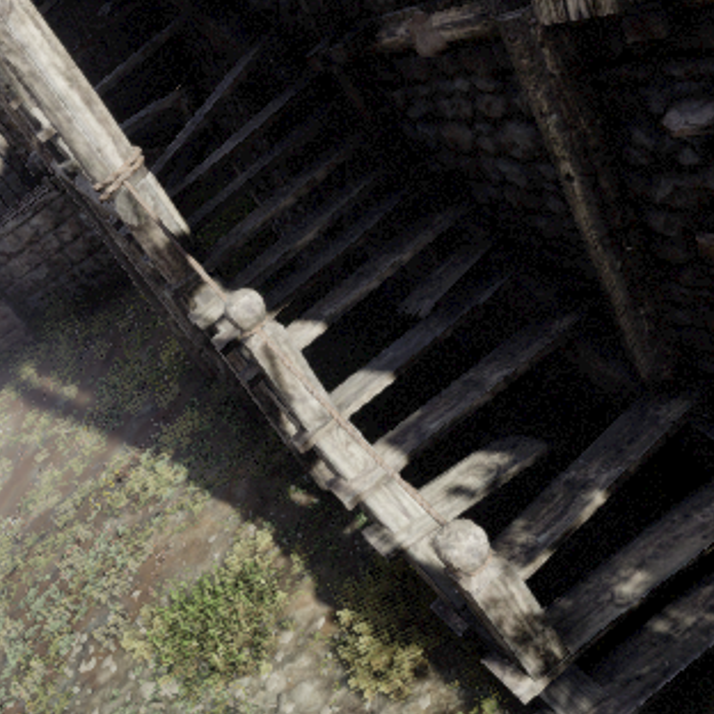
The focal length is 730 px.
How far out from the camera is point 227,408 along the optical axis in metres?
10.5

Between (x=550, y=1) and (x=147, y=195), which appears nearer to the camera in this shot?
(x=550, y=1)

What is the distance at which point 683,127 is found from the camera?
12.1ft

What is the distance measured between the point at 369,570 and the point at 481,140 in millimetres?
3812

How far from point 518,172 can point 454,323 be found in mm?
1145

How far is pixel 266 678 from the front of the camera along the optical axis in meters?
6.37

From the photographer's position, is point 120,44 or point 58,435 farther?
point 58,435

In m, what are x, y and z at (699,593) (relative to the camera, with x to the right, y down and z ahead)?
(2.18, 1.56, 4.92)

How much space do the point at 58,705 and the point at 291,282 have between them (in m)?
5.31

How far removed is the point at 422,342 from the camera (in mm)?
5796

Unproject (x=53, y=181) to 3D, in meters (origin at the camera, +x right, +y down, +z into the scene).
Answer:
(-6.77, -3.84, 16.00)

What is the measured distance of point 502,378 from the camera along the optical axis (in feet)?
18.2

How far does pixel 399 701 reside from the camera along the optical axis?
556 cm

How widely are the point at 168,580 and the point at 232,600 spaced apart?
4.50ft

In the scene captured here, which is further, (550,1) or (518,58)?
(518,58)

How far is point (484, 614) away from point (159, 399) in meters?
9.33

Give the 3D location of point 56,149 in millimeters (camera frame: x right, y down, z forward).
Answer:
(-3180, -2146, 7602)

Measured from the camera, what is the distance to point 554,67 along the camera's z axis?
4157 millimetres

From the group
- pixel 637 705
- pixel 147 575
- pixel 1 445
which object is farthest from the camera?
pixel 1 445

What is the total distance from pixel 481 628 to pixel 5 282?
51.8 feet

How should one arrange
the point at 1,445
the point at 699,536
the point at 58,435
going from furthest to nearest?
the point at 1,445, the point at 58,435, the point at 699,536

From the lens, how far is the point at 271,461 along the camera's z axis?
8861 millimetres

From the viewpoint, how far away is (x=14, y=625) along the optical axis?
891 centimetres
